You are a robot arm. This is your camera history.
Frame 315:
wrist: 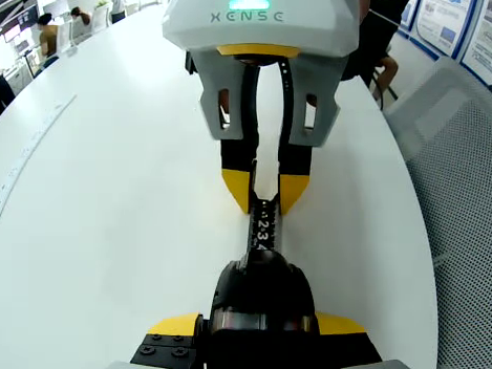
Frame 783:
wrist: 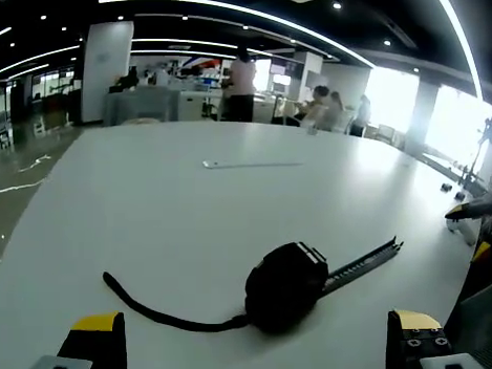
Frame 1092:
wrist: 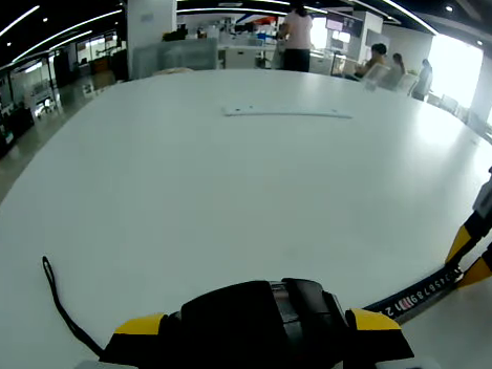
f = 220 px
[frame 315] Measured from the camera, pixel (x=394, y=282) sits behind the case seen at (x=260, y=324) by 0.081 m.
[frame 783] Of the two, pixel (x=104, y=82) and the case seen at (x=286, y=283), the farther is pixel (x=104, y=82).
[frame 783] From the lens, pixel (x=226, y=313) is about 0.211 m away.
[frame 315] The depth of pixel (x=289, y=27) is 0.049 m.
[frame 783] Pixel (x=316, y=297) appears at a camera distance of 0.210 m.
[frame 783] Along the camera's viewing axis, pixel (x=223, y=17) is 3.944 m out.
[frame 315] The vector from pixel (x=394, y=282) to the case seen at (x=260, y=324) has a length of 0.152 m.
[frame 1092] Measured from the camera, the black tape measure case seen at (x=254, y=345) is 0.057 m away.
